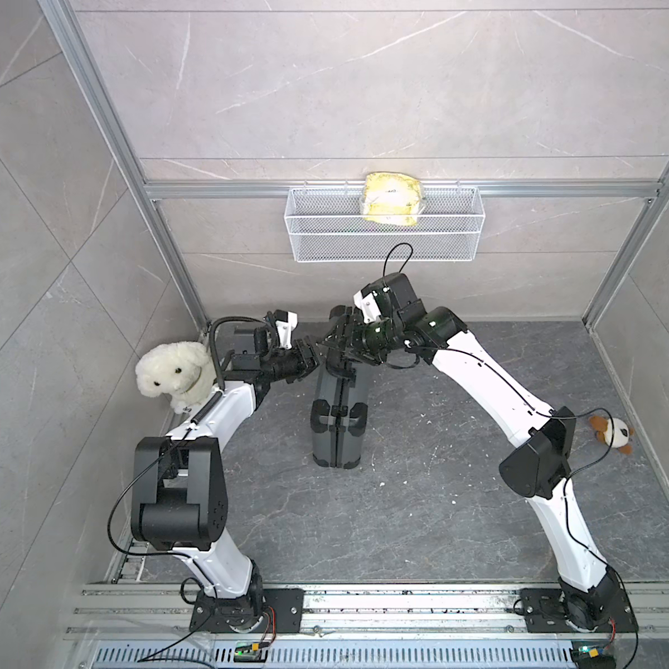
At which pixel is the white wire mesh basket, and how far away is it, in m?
(320, 223), 0.918 m
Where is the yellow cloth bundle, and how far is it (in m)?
(390, 197), 0.871 m
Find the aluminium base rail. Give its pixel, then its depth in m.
(101, 612), 0.766 m
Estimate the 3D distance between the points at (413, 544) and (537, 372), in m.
0.58
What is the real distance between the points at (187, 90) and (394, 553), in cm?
100.5
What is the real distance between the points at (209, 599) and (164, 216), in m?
0.86
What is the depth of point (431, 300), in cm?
121.0
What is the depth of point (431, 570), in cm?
80.0
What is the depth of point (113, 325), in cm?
86.7
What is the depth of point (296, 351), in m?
0.81
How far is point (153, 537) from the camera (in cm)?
47.5
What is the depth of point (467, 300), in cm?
120.6
